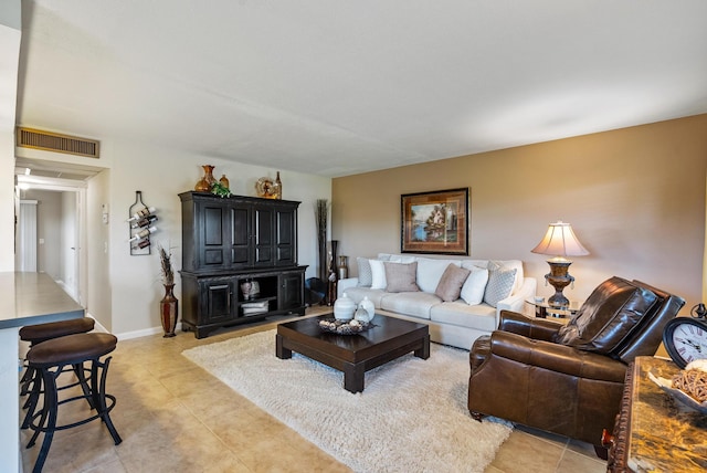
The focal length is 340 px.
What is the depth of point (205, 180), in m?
4.508
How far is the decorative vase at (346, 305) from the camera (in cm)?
336.1
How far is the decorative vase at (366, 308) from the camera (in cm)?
340.2
